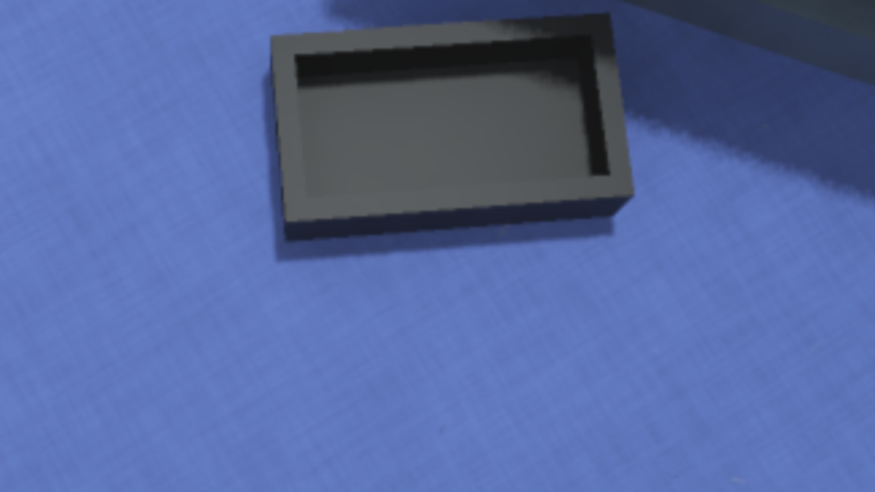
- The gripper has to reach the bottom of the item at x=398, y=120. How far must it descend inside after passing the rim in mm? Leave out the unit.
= 16
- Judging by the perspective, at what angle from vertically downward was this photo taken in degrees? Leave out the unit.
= 13
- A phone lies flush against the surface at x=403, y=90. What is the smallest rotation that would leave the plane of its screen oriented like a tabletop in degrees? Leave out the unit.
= 0
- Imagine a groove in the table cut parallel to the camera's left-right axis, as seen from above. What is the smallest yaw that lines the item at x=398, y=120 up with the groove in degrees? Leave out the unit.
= 6
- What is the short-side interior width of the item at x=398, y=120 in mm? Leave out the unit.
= 31
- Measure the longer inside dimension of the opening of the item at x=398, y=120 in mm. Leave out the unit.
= 64
